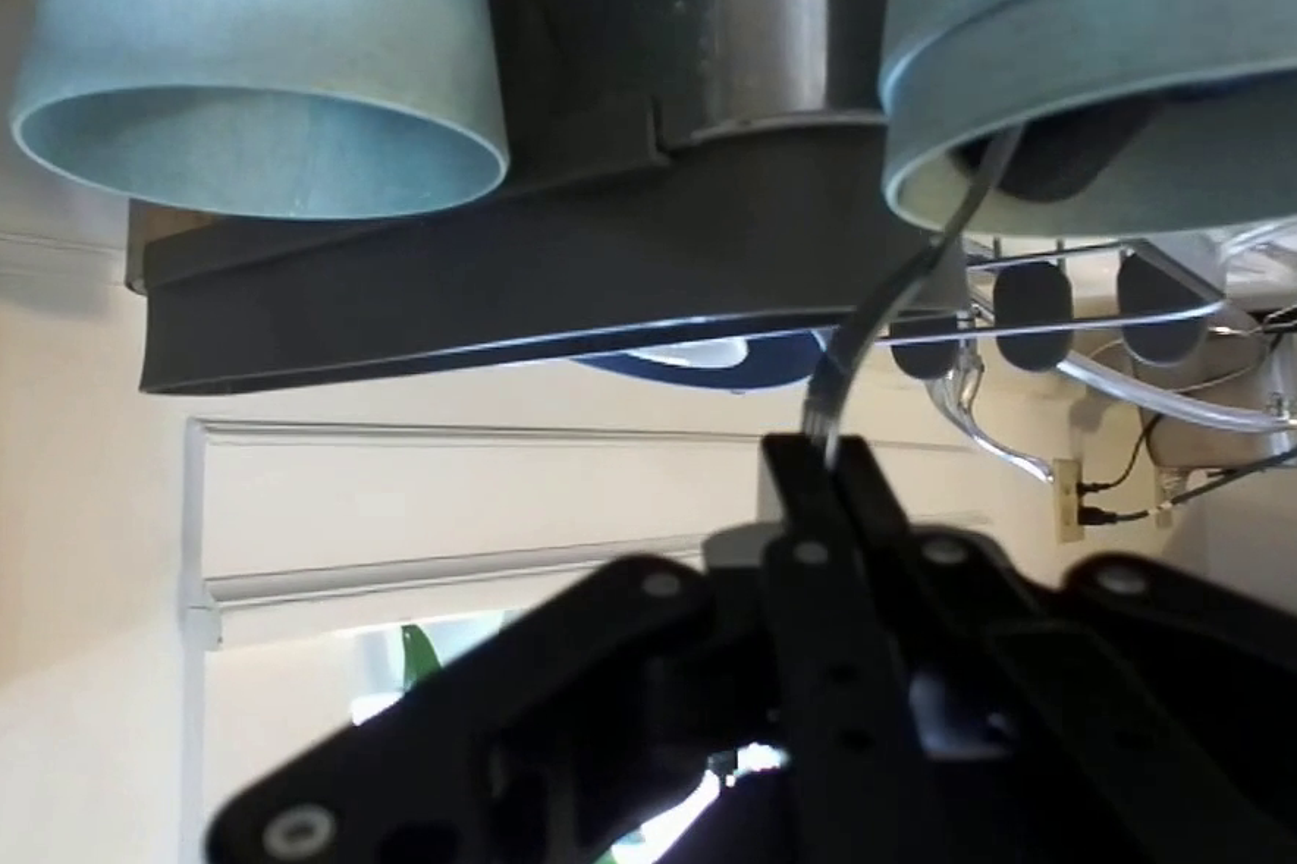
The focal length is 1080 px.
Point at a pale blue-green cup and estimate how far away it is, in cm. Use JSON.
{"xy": [260, 72], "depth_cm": 16.4}
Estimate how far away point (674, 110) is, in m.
0.223
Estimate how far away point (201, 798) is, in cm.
48.9
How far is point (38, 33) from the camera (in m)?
0.185
